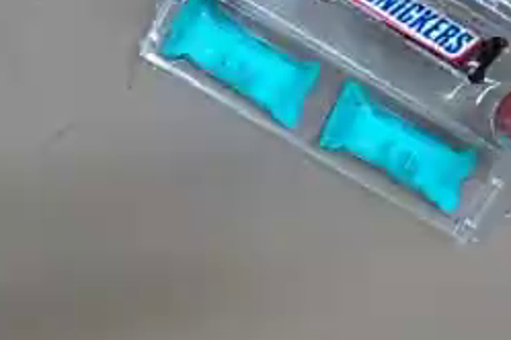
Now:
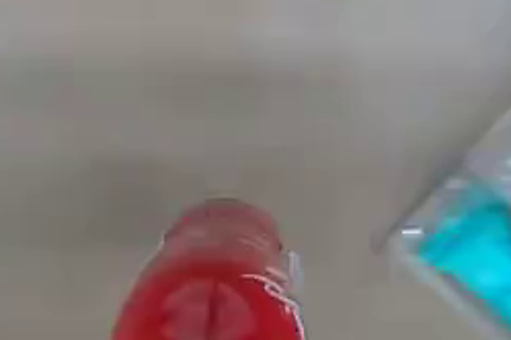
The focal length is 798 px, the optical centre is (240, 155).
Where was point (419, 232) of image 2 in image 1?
[157, 34]
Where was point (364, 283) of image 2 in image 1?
[127, 86]
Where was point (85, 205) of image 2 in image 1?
out of view
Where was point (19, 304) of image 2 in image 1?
out of view
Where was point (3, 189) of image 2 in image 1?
out of view
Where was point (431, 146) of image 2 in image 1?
out of view
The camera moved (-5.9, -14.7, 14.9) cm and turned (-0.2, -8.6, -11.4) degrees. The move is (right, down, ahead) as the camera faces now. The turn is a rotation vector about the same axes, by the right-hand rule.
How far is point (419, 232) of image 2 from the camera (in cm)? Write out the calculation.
Match in image 1: (157, 34)
Lens distortion: small
Corrected for the turn = (157, 34) rotated by (0.2, 8.6, 11.4) degrees = (302, 29)
Shift in y = 29 - 232 = -203 px
Pixels from centre = 29 - 155 = -126 px
Depth = (focal length × move down - pixels from centre × move ahead) / shift = (798 × (-14.7) - (-126) × 14.9) / (-203) = (-11730.6 - (-1877.4)) / (-203) = -9853.2 / (-203) = 48.5 cm
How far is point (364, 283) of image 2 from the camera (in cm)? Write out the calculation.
Match in image 1: (127, 86)
Lens distortion: small
Corrected for the turn = (127, 86) rotated by (0.2, 8.6, 11.4) degrees = (263, 75)
Shift in y = 75 - 283 = -208 px
Pixels from centre = 75 - 155 = -80 px
Depth = (focal length × move down - pixels from centre × move ahead) / shift = (798 × (-14.7) - (-80) × 14.9) / (-208) = (-11730.6 - (-1192)) / (-208) = -10538.6 / (-208) = 50.7 cm
